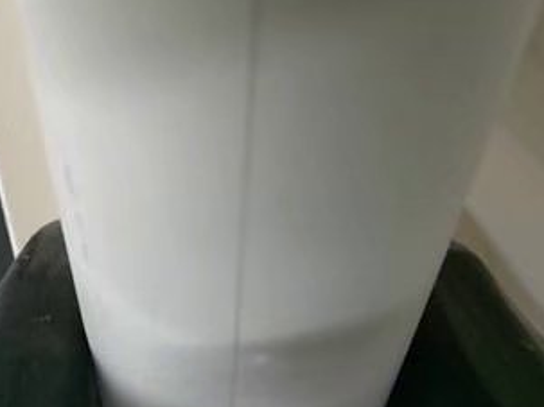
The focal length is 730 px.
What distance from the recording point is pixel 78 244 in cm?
6.1

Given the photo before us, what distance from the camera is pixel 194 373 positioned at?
63 mm

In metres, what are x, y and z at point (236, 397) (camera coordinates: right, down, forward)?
(-0.003, 0.017, 0.065)

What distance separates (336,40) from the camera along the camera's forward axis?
5.2 cm

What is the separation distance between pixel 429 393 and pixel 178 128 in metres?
0.04

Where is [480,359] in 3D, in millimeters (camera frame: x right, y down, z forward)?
(18, 13, 67)

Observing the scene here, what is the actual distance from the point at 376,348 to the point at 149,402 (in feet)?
0.07

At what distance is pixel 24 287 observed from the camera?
6.7 centimetres

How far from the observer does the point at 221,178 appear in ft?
0.18

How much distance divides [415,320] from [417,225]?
0.01 metres

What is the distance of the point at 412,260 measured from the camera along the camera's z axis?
0.06 meters

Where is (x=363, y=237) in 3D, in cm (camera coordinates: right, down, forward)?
(0.7, 0.3, 5.8)

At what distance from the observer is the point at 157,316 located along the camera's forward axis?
0.06m

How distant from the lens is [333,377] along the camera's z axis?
0.07m

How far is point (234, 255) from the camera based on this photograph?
0.06m

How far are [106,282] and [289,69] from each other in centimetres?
2.4

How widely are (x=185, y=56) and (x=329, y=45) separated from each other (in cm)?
1.0
